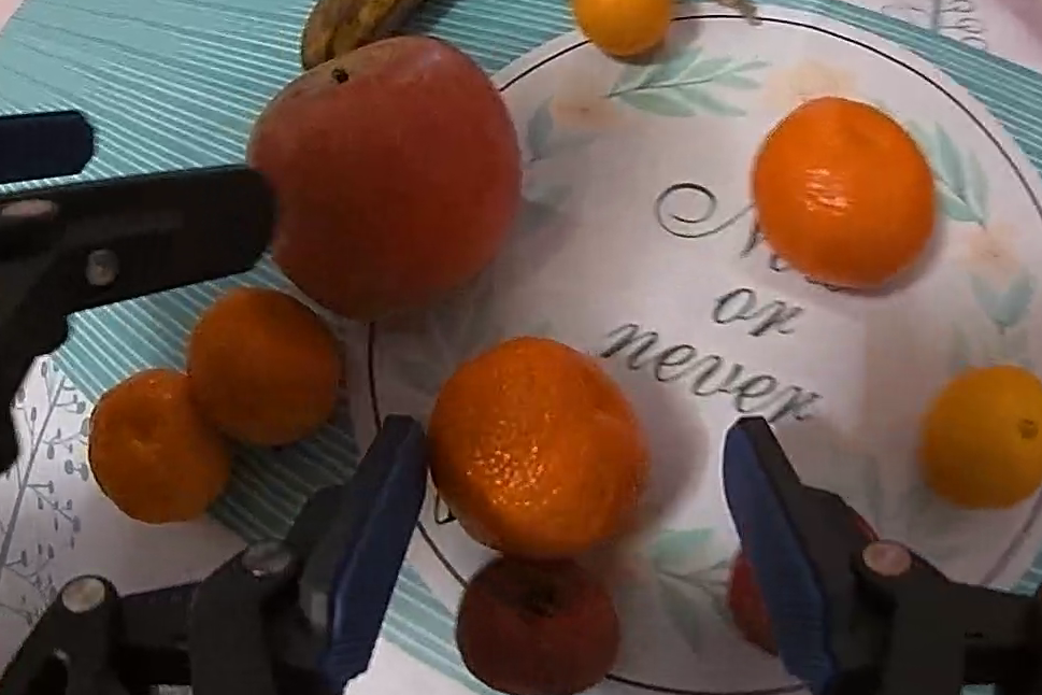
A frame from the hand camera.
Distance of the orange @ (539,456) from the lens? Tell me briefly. Roughly 11.0 centimeters.
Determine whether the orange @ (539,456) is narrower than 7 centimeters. Yes.
